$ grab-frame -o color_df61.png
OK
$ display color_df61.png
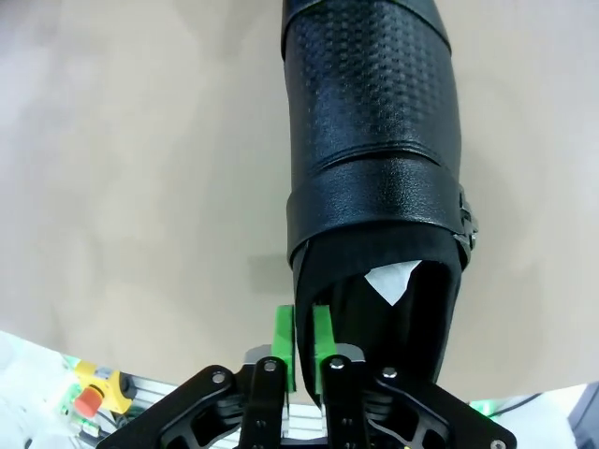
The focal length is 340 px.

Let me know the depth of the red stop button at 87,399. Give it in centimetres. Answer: 38.0
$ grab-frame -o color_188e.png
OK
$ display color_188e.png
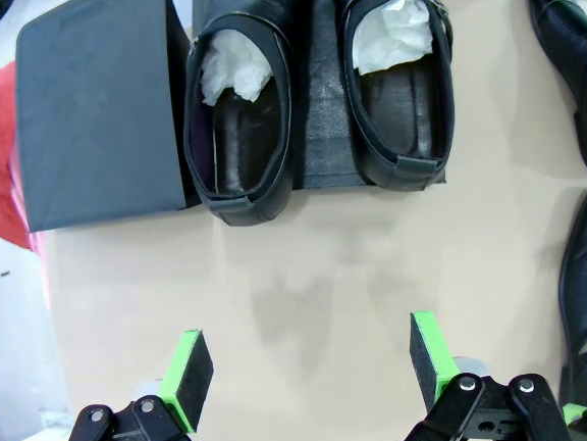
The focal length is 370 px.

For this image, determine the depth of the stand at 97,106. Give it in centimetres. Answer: 31.9
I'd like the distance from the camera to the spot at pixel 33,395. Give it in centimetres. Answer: 141.5
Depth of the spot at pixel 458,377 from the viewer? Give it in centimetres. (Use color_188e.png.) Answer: 9.8
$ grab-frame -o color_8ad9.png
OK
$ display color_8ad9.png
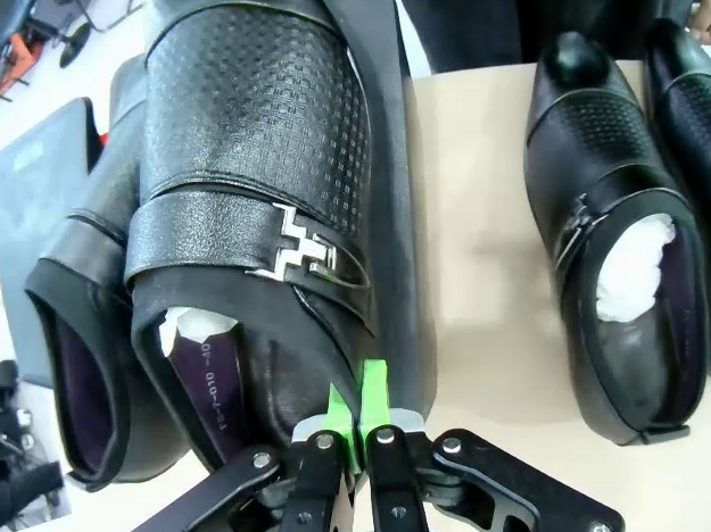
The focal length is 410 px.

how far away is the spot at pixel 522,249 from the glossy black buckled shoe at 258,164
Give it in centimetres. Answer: 20.1
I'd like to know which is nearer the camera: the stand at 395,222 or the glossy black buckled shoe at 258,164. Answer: glossy black buckled shoe
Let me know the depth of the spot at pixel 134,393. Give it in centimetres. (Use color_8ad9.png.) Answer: 16.7
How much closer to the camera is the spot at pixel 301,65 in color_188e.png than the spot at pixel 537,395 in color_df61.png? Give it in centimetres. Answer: 11.3
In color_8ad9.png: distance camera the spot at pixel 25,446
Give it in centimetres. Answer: 173.1
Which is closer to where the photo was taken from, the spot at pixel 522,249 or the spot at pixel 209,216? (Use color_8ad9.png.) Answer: spot at pixel 209,216
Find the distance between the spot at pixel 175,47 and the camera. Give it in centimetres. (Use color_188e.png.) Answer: 31.3
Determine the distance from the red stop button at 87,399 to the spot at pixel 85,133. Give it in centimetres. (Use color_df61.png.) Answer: 39.5
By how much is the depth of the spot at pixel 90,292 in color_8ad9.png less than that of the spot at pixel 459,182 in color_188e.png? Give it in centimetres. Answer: 19.6
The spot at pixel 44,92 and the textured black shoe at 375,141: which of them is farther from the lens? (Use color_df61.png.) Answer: spot at pixel 44,92
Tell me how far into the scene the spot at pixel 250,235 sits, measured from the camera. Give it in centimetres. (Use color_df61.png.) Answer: 20.8
